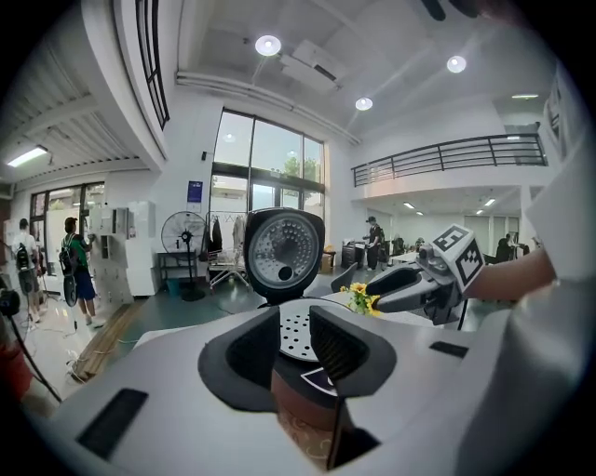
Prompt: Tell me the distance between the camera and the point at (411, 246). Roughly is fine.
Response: 18 feet

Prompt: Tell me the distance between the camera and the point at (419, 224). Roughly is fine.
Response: 17 feet

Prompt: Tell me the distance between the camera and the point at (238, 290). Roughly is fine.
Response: 8 feet

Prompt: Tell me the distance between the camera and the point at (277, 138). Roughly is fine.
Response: 12 feet

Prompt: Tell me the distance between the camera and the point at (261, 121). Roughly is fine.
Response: 11 feet

